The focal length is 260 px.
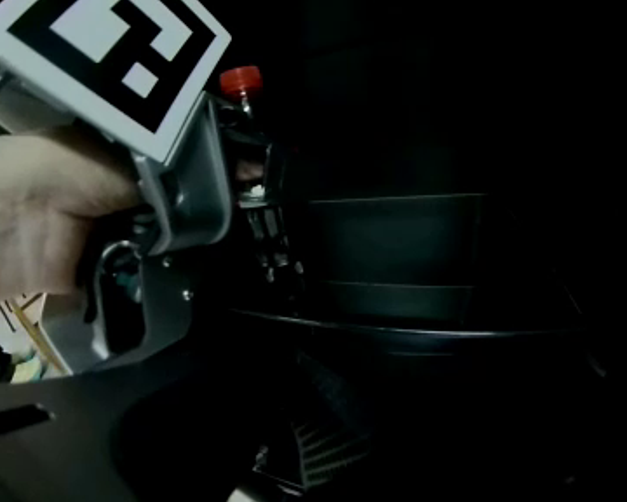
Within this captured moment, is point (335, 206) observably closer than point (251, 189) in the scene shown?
No

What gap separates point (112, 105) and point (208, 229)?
0.06 m

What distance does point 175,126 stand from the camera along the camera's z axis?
84mm

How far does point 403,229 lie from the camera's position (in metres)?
0.35

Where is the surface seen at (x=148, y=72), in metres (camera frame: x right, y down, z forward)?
(-0.061, -0.065, 0.072)

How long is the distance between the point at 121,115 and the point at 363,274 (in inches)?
14.85

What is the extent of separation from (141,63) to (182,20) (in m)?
0.03

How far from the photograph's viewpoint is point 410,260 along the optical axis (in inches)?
14.49

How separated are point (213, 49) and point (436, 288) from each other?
39.3 centimetres

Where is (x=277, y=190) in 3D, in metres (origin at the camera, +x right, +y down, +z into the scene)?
(-0.019, -0.032, 0.137)

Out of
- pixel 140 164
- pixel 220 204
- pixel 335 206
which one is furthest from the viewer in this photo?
pixel 335 206

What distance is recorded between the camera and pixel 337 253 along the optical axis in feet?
1.32

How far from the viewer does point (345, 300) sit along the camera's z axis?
45.1cm

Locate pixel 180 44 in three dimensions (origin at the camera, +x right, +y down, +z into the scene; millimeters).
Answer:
(-54, -84, 80)

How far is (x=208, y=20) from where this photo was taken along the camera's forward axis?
0.09 m

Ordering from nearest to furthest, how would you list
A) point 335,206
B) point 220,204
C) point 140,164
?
point 140,164, point 220,204, point 335,206

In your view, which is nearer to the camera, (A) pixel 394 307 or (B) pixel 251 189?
(B) pixel 251 189

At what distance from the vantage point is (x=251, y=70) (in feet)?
0.44

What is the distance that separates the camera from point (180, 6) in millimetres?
76

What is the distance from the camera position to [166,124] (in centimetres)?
8.2

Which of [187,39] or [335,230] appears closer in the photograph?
[187,39]

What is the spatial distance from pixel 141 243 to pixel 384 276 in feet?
1.15
